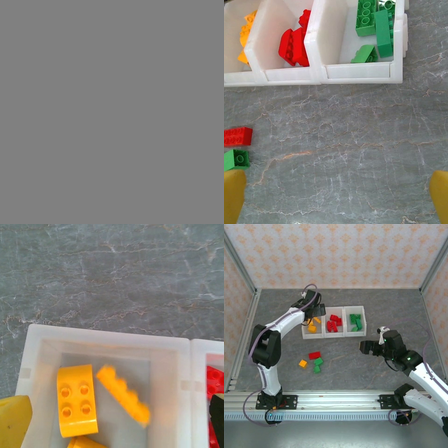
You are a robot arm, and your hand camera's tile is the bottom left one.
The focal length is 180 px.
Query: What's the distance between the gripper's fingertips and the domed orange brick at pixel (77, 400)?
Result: 7.4 centimeters
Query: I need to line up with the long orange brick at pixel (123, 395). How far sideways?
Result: 0.6 centimeters to the right
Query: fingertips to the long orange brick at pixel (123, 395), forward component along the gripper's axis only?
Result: 6.7 centimeters
